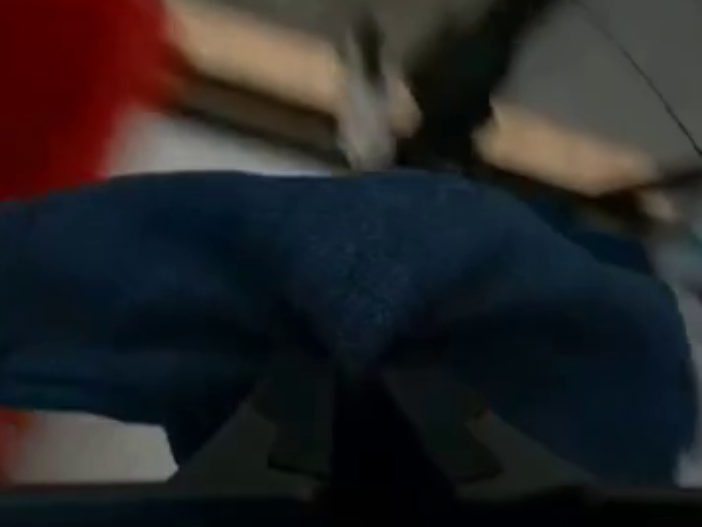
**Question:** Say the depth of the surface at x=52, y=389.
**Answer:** ~0.130 m

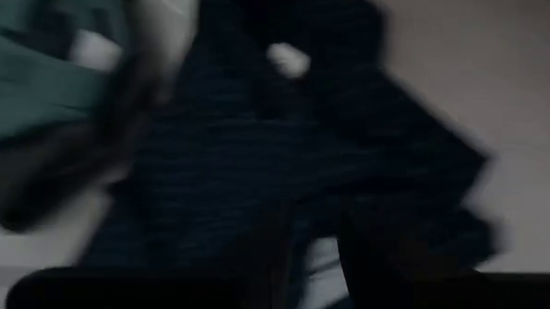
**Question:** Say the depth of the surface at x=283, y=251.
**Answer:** ~0.083 m

